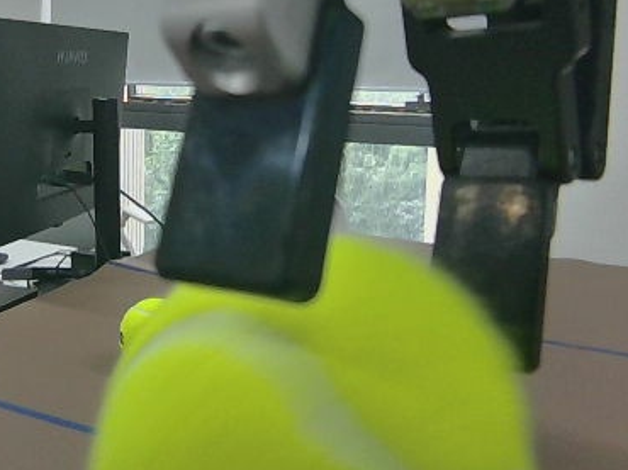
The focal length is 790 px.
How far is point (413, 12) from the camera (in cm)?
17.2
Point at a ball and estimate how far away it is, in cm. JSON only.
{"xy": [365, 404], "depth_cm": 13.7}
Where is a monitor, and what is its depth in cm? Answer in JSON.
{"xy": [41, 85], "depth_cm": 114.4}
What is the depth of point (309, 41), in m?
0.101
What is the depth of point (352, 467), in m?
0.131
